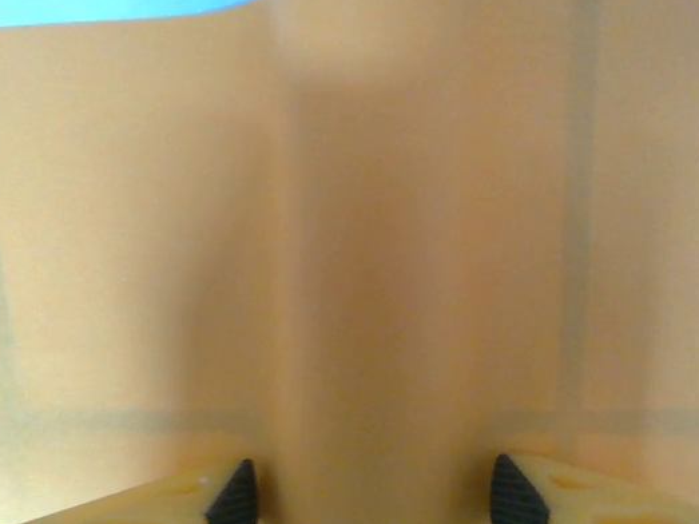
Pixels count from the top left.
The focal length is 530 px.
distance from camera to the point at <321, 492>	9 centimeters
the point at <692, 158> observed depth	8 centimeters
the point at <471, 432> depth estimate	9 centimeters
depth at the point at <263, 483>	9 centimeters
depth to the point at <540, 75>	8 centimeters
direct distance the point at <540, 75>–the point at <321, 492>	8 centimeters
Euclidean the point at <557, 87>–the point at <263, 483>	8 centimeters
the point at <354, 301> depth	9 centimeters
